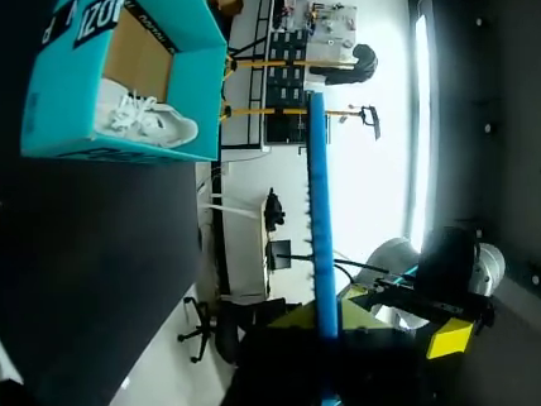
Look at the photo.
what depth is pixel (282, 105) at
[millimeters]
Roughly 2614 millimeters from the viewpoint.
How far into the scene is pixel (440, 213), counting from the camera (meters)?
Close to 2.841 meters.
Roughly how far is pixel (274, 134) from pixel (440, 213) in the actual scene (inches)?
Approximately 88.1 inches.
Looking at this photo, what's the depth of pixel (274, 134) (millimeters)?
2690 millimeters from the camera.
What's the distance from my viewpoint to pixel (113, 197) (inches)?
Its depth is about 17.0 inches.
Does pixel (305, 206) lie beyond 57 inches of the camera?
Yep
